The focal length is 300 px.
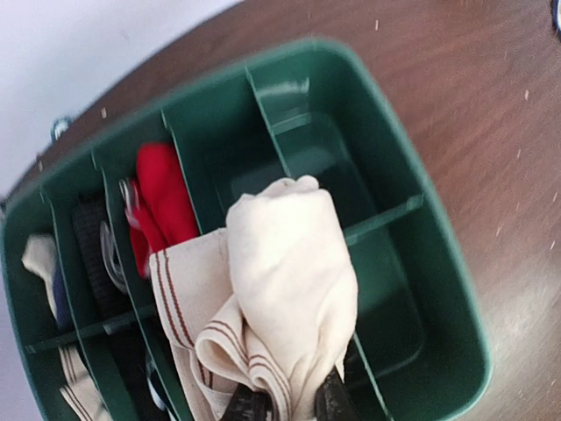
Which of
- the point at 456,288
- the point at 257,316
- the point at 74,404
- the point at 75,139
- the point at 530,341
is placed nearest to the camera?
the point at 257,316

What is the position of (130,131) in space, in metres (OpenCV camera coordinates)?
(-0.105, -0.059, 0.171)

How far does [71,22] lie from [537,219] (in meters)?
0.49

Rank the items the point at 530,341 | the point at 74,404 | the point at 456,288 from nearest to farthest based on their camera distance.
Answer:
the point at 456,288 → the point at 74,404 → the point at 530,341

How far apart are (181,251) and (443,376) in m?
0.18

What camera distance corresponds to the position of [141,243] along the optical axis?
0.18 metres

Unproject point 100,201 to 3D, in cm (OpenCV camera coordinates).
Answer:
(-14.2, -1.4, 19.3)

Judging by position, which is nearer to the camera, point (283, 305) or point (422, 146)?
point (283, 305)

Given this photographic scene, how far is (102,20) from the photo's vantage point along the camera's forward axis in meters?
0.21

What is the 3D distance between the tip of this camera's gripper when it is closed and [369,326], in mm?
133

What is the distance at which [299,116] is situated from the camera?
0.24 meters

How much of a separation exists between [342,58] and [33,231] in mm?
285

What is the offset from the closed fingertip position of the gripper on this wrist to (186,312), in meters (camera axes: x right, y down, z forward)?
(-0.038, -0.019, 0.006)

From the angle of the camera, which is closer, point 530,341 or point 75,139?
point 530,341

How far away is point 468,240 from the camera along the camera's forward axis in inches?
8.35

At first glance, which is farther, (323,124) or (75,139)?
(75,139)

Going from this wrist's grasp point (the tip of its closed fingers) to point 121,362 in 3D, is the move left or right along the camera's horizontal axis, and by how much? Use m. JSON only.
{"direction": "left", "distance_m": 0.121}

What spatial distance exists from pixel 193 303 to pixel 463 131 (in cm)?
25.7

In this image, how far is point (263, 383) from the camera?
0.07 m

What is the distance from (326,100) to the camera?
22.0 centimetres

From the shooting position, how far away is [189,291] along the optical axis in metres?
0.10

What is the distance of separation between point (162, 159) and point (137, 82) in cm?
15.8

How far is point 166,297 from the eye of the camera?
0.334 feet

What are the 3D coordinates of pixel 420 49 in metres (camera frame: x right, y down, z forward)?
(0.135, -0.173, 0.247)

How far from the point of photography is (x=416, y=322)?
0.673 ft

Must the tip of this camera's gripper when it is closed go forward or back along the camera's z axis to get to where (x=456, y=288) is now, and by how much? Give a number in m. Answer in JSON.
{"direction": "forward", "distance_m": 0.045}

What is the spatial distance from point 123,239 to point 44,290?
104 mm
